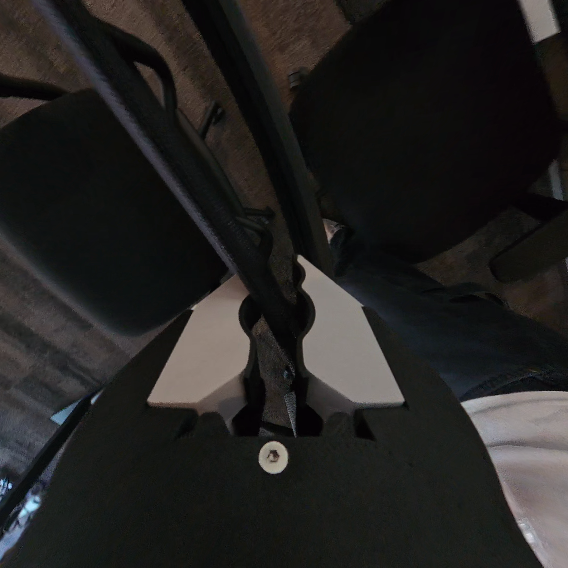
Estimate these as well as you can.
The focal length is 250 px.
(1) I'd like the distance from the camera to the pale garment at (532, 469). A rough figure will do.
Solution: 0.19 meters
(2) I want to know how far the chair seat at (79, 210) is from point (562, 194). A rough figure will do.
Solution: 1.64 meters
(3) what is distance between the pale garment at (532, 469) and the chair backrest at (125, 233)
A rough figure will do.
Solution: 0.69 meters
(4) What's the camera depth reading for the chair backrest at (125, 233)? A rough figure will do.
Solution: 0.55 meters
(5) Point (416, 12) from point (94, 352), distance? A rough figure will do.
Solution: 1.71 meters
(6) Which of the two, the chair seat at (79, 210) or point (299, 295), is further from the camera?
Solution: the chair seat at (79, 210)
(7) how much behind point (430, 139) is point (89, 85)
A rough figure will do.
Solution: 0.31 meters
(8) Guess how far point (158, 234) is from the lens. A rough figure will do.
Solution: 0.57 meters
